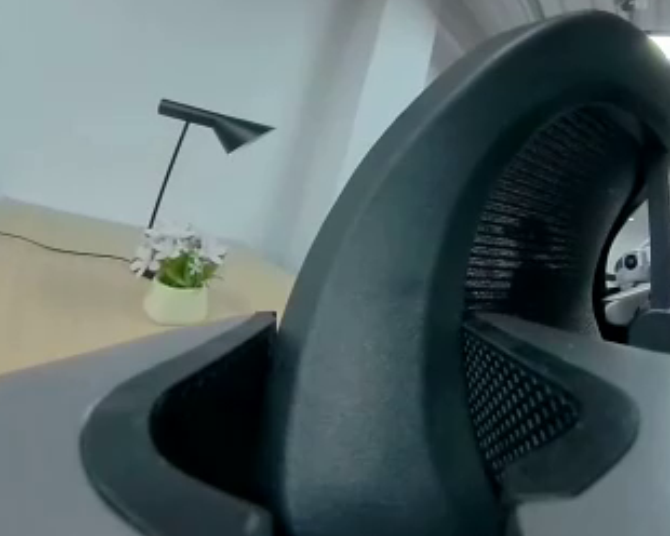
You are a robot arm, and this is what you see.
- what depth is pixel (106, 215) at
I need it in cm.
- Around 115 centimeters.
- Estimate the camera's range to pixel (137, 305). I need it in cm.
- Around 65 centimeters.
- Based on this photo, what's the distance between pixel (139, 72) and pixel (284, 182)? I need it in cm.
- Around 86 centimeters.
- farther from camera: pixel (312, 102) or pixel (139, 72)?
- Pixel (312, 102).
- In this picture, how far from the camera is pixel (452, 42)? I need it in cm.
- Around 210 centimeters.
- If you measured straight from pixel (452, 42) to pixel (312, 102) with a ruler, what would you get? I need it in cm.
- Around 154 centimeters.
- Distance of pixel (284, 182) from the lens? I need it in cm.
- Around 164 centimeters.
